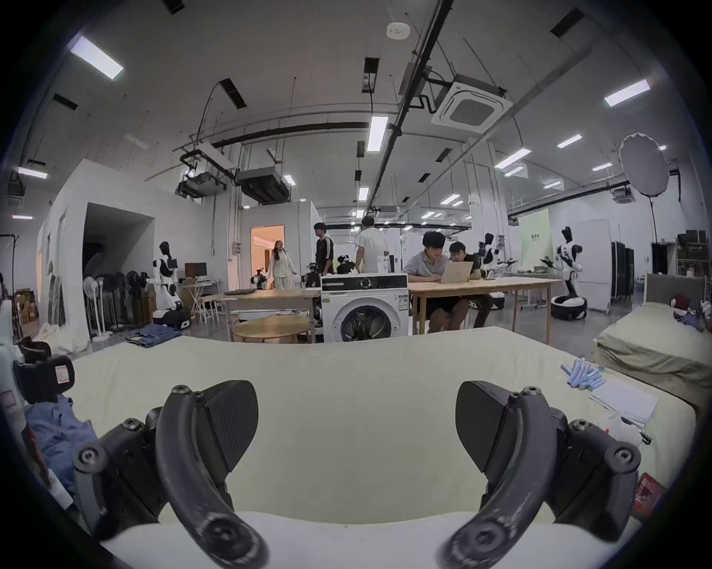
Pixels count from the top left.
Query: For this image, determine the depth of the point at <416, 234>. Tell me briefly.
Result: About 8.12 m.
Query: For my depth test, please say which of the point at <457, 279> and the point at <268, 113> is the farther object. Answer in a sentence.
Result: That would be the point at <268, 113>.
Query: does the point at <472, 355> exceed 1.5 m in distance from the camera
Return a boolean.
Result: false
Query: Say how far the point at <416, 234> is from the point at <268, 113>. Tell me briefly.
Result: Estimated: 6.67 m.
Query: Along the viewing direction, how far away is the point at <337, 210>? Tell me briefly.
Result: About 8.25 m from the camera.
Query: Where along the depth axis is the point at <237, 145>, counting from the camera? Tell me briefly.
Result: Depth: 4.78 m.
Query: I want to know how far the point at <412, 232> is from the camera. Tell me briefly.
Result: 8.13 m from the camera.
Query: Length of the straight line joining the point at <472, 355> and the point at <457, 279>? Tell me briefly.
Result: approx 1.28 m
